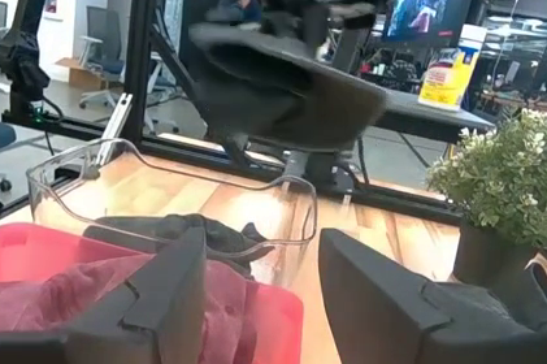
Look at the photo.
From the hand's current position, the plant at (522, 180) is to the right.
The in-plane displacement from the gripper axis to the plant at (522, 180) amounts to 12 in right and 4 in down.
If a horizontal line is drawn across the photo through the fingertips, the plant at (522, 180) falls above it.
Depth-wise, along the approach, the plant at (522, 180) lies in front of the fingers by 12 in.
